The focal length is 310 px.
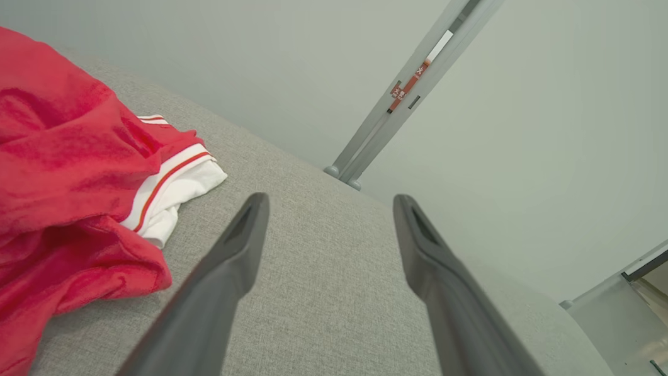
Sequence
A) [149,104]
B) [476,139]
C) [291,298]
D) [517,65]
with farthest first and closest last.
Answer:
[476,139], [517,65], [149,104], [291,298]

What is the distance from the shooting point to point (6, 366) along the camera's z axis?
4.89 inches

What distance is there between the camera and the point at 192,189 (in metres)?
0.269

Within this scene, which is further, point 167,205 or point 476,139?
point 476,139

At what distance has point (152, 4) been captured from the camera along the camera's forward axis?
0.595m

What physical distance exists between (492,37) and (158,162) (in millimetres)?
675

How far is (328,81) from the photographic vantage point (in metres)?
0.685

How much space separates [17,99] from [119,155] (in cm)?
6.1

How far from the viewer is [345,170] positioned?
31.83 inches

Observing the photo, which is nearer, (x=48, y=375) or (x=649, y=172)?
(x=48, y=375)

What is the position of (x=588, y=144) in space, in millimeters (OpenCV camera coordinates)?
(623, -107, 762)

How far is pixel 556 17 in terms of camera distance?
0.611m

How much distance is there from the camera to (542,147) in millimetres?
767

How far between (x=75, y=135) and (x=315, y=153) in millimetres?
626

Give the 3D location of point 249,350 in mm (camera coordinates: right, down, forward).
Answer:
(-58, 112, 209)

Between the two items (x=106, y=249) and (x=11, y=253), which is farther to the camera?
(x=106, y=249)

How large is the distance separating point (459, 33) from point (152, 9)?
0.627 meters

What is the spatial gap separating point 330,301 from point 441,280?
221 millimetres

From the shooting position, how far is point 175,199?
245 mm

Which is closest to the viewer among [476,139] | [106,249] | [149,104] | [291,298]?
[106,249]

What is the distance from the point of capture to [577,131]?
0.745 metres

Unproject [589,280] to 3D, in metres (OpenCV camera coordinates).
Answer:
(0.855, 0.310, 1.038)

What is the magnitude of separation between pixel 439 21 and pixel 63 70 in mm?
634
